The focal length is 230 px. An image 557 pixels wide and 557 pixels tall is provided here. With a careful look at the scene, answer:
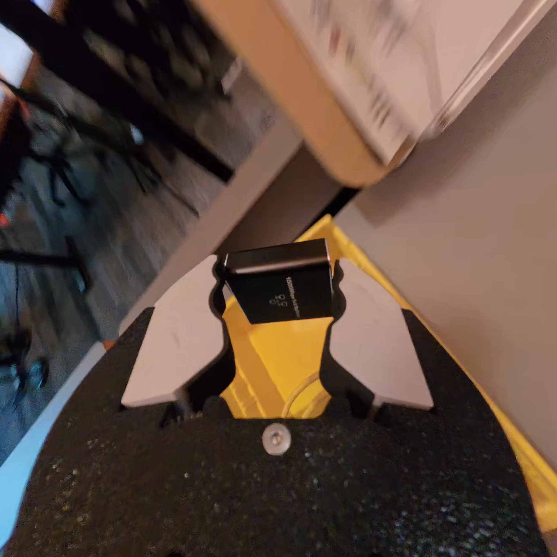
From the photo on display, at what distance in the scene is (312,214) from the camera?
0.328m

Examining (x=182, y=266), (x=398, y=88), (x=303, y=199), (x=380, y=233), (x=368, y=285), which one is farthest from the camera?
(x=182, y=266)

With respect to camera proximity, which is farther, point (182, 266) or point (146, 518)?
point (182, 266)

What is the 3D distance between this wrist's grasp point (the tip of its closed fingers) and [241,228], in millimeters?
251

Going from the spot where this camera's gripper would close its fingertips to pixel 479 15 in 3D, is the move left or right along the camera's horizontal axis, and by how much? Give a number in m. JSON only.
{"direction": "right", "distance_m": 0.129}

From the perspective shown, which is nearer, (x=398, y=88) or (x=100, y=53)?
(x=398, y=88)

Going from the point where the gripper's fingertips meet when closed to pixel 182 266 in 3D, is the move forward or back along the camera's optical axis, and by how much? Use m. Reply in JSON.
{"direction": "forward", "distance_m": 0.284}

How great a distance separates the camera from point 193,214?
1.418 metres

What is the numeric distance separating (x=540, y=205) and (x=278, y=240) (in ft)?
0.929

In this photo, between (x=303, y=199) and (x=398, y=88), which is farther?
(x=303, y=199)

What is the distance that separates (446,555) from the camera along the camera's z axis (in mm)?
36

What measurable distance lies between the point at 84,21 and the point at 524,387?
5.421 ft

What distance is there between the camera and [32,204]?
230.1 cm

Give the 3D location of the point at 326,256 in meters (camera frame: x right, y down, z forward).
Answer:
(0.024, -0.011, 0.118)

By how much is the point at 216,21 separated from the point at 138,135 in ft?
6.392

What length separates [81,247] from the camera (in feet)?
6.270

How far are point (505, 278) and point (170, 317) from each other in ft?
1.017

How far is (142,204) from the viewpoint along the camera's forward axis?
1627mm

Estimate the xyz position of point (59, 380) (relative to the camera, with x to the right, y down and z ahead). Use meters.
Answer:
(-1.788, 0.831, 1.904)

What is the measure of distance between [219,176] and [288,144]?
0.348 metres

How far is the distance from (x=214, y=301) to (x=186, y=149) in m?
0.567

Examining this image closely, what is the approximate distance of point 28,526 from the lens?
0.135 feet

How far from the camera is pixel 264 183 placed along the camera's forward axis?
14.33 inches

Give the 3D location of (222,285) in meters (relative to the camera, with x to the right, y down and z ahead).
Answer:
(-0.028, 0.004, 0.118)

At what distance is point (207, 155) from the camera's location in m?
0.575

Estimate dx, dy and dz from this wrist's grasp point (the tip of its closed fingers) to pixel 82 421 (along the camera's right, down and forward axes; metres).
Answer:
(-0.046, 0.044, -0.088)

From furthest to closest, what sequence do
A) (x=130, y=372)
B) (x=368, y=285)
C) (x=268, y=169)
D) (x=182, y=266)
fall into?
(x=182, y=266), (x=268, y=169), (x=368, y=285), (x=130, y=372)
